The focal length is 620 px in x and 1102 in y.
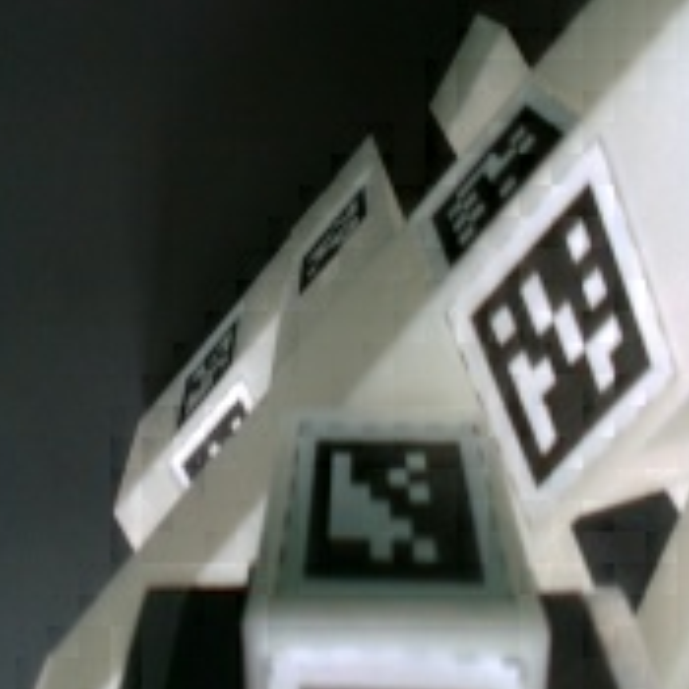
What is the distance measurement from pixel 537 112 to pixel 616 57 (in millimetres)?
15

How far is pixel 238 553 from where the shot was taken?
9.8 centimetres

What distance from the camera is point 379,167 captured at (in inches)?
6.20

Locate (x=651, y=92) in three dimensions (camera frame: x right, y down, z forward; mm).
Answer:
(48, -22, 97)

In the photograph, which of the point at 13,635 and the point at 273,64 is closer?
the point at 273,64

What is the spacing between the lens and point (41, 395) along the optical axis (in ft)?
0.66

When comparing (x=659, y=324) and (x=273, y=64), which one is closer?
(x=659, y=324)

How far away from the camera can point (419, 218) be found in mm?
124

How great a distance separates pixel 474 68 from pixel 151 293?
10.6 cm

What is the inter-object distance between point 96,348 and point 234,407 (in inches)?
2.14

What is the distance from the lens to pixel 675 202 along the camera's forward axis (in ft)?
0.33

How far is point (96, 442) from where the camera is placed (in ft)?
0.68

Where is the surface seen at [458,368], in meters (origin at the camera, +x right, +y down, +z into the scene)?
(0.019, 0.002, 0.103)

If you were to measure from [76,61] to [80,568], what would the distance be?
0.10 meters

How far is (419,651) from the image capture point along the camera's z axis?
0.06m

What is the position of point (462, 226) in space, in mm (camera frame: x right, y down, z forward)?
(21, -12, 109)

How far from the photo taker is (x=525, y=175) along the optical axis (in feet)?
0.34

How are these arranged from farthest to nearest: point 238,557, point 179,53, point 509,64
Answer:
point 179,53 > point 509,64 > point 238,557

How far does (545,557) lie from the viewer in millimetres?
109

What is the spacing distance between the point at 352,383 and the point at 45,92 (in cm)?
12.7

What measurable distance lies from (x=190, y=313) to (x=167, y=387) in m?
0.02

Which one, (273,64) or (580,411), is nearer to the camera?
(580,411)

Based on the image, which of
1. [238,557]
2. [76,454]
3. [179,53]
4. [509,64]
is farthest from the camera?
[76,454]
